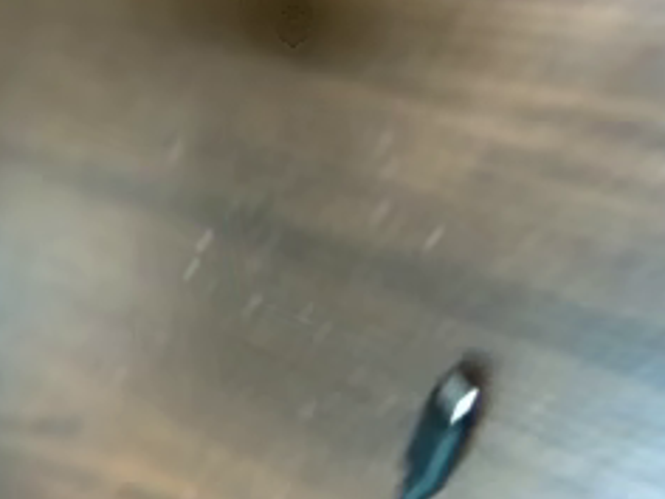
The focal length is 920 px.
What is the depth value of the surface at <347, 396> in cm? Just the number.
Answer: 21.0
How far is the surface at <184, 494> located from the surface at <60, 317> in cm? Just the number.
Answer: 6.4
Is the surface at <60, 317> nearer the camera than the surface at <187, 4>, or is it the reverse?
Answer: surface at <187, 4>
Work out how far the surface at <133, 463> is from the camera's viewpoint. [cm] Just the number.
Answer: 26.8
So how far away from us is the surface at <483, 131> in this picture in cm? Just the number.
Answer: 17.1
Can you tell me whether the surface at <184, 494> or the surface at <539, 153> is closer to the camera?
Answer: surface at <539, 153>
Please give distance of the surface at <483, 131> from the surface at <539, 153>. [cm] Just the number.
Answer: 1.1
